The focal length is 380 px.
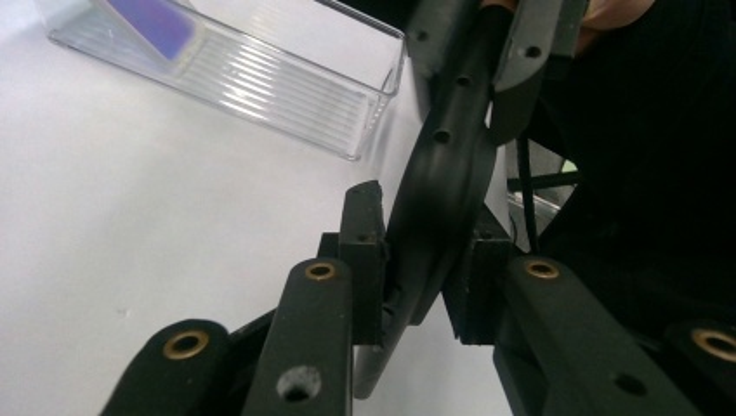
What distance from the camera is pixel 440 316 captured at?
10.43 inches

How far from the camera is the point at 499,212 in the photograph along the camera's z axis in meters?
0.352

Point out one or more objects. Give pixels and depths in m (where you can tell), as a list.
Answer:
- clear plastic box [261,78]
- case [443,174]: 0.079 m

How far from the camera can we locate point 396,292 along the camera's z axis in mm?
94

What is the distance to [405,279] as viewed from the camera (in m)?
0.091

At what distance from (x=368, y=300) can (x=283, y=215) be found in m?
0.191

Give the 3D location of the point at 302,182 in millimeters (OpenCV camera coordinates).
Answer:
(-50, -19, 287)

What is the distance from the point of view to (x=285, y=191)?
0.908ft

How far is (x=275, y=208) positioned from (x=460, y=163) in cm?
20.3

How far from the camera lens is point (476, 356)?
0.846 feet

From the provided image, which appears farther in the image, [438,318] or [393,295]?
[438,318]

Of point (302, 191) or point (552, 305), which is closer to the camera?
point (552, 305)

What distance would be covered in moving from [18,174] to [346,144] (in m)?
0.216

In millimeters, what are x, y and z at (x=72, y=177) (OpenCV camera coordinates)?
(-179, -19, 226)

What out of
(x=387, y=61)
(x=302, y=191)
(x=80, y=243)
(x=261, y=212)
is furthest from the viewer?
(x=387, y=61)

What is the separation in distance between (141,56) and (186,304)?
209 mm

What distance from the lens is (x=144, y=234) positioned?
22.3 centimetres

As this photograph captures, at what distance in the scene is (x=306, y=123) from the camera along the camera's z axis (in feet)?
1.058
